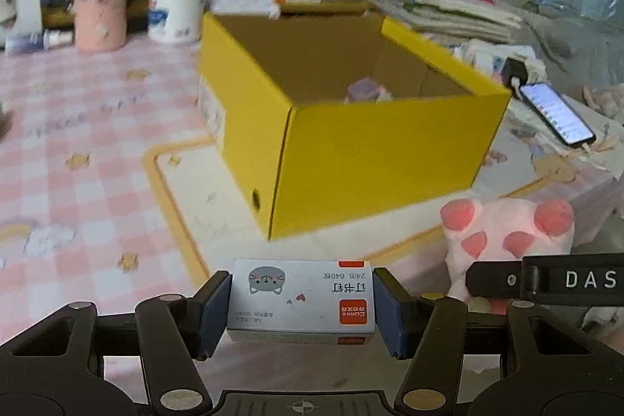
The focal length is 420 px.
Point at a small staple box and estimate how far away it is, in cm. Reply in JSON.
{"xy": [302, 306], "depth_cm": 13.4}
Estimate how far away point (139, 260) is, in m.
0.289
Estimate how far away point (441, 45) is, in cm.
77.4
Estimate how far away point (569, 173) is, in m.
0.520
